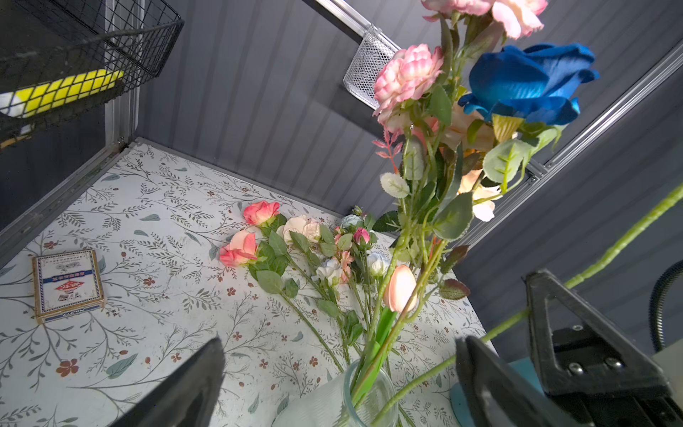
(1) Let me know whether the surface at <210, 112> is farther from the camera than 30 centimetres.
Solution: yes
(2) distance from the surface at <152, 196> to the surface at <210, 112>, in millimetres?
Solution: approximately 241 millimetres
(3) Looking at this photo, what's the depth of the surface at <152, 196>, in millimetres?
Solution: approximately 502 millimetres
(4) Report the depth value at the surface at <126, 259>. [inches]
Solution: approximately 15.6 inches
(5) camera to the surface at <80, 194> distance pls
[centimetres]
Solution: approximately 43.6 centimetres
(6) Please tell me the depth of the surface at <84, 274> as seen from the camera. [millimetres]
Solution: approximately 341 millimetres
